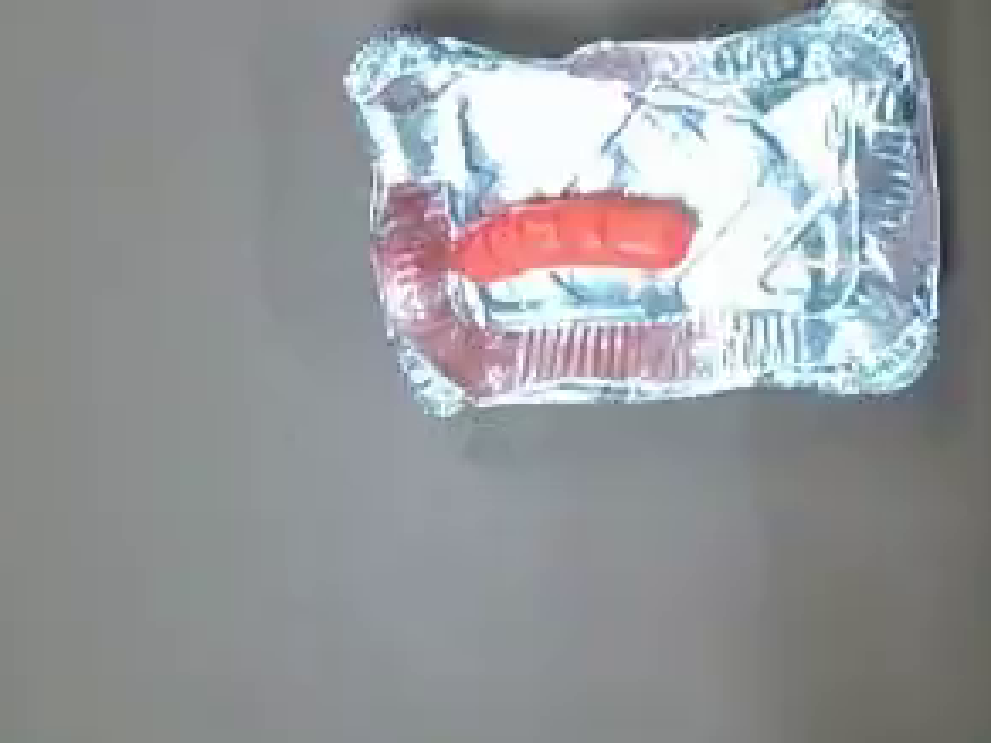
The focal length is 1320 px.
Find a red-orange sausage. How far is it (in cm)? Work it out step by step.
Position in the image: (599, 229)
Opposite edges: (454, 245), (694, 226)
Span in the image = sqrt((694 - 454)^2 + (245 - 226)^2) = 241 px
Actual span ≈ 10.3 cm
Distance = focal length * actual span / span in the image = 1320 * 10.3 / 241 = 56.4 cm
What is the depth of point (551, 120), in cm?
55.7
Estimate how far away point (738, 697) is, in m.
0.617
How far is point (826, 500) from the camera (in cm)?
59.2
